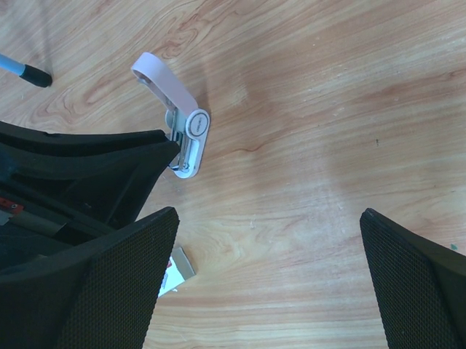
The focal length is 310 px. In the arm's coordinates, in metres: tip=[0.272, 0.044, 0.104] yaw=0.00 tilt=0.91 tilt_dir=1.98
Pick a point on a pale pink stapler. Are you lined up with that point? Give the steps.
Pale pink stapler: pixel (187, 119)
Where the gripper would land, going straight down: (330, 193)
Gap right in the image: about -0.111 m
Gap up in the image: about 0.057 m
Image right, in the arm's axes = (cos(yaw), sin(yaw)) = (cos(0.00), sin(0.00)) = (1.000, 0.000)
Image up, in the arm's axes = (-sin(yaw), cos(yaw)) = (0.000, 1.000)
Move = gap right * image right + gap up * image up = -0.111 * (1.000, 0.000) + 0.057 * (0.000, 1.000) = (-0.111, 0.057) m
Target = tip + move = (0.272, 0.044) + (-0.111, 0.057) = (0.161, 0.101) m
Distance to move = sqrt((-0.111)^2 + 0.057^2) = 0.125 m
Lined up (within 0.02 m)? 0.125 >= 0.02, so no
